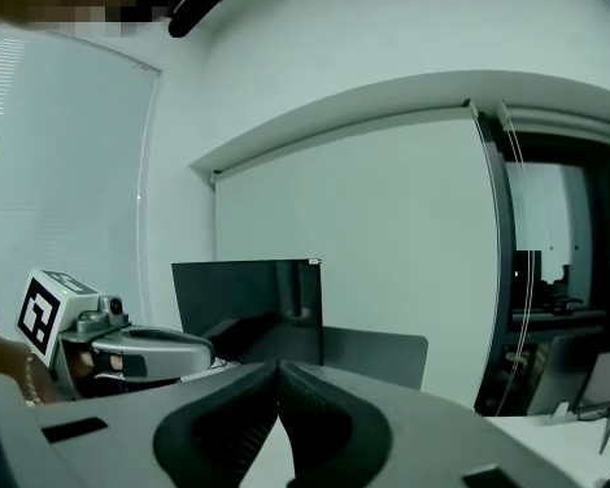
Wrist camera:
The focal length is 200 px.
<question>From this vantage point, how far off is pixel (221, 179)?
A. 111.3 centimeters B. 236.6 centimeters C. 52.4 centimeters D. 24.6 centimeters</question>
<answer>A</answer>
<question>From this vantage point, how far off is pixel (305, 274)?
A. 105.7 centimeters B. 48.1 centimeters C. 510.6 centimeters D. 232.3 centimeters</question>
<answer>B</answer>
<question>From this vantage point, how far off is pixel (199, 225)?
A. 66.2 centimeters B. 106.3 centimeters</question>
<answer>B</answer>
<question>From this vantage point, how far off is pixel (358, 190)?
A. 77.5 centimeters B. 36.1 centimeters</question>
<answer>A</answer>
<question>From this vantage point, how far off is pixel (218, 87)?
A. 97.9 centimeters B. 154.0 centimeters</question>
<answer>A</answer>
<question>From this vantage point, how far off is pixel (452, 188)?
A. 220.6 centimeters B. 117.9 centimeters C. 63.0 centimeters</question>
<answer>C</answer>
